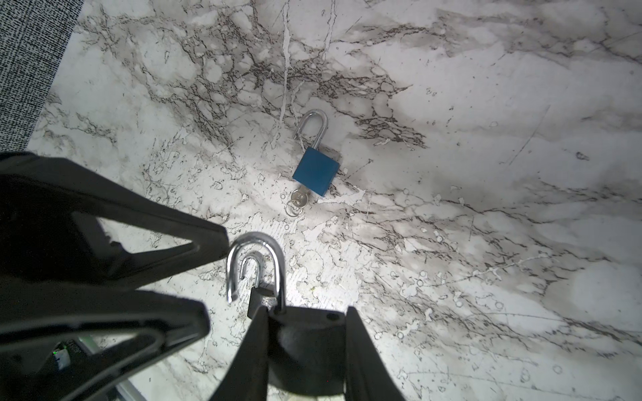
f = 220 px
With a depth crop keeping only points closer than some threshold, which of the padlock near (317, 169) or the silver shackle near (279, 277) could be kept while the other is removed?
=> The silver shackle
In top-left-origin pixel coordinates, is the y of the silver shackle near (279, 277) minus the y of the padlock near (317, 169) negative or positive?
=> Positive
